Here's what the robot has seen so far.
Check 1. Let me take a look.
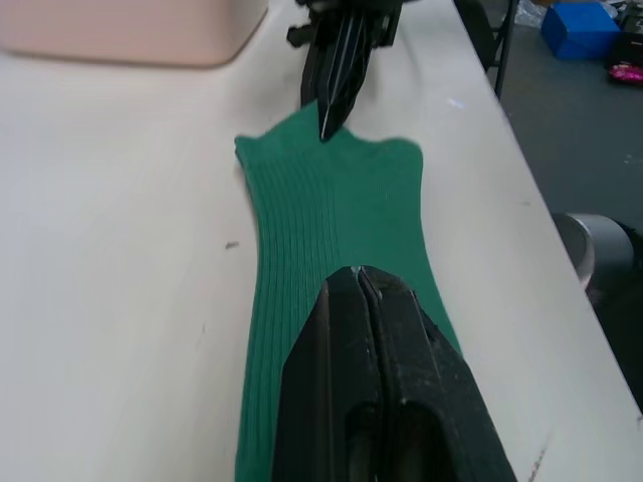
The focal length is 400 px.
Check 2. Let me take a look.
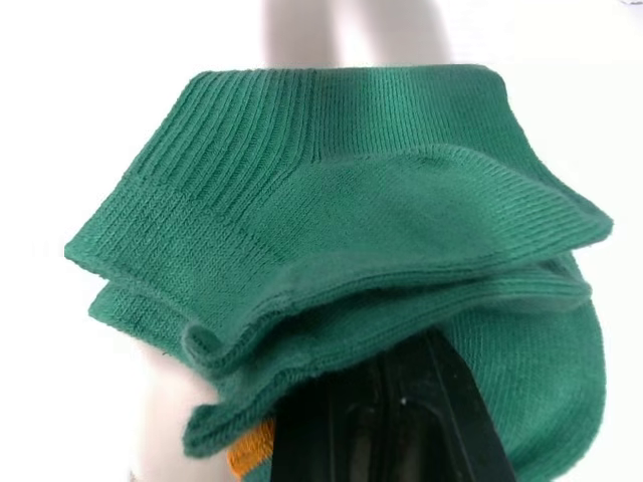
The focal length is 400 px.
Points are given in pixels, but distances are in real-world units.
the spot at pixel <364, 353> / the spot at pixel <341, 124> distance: 7.3 cm.
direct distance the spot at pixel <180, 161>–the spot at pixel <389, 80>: 6.7 cm.
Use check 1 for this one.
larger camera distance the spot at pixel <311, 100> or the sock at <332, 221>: The spot at pixel <311, 100>.
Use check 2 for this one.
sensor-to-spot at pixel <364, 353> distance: 6.2 cm.
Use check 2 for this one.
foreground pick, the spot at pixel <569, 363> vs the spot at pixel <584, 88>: The spot at pixel <569, 363>.
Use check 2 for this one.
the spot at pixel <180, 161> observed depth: 9.9 cm.
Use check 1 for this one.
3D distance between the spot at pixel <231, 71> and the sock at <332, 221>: 19.3 cm.
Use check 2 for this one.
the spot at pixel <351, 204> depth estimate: 9.7 cm.
